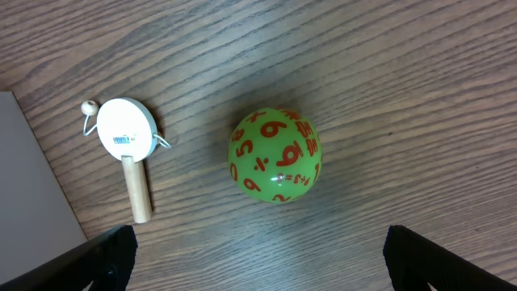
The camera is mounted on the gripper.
Where, right or left, would the wooden handle be in a left-right mirrored copy of the picture?
right

Sorting the wooden handle and the green numbered ball by pixel x in ascending order, which comes first, the green numbered ball or the wooden handle?
the wooden handle

